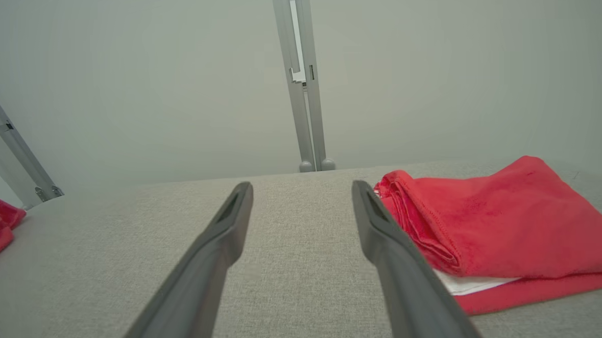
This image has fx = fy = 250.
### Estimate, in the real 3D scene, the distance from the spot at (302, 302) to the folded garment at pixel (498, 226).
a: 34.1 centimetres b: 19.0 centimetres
b

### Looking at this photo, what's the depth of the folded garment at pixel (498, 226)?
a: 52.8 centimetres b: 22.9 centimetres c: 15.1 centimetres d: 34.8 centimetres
b

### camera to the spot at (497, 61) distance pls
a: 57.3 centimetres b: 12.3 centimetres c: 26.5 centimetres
a

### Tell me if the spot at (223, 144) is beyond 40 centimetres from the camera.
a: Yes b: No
a

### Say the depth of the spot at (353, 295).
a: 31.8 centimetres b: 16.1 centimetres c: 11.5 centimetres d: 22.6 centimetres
d

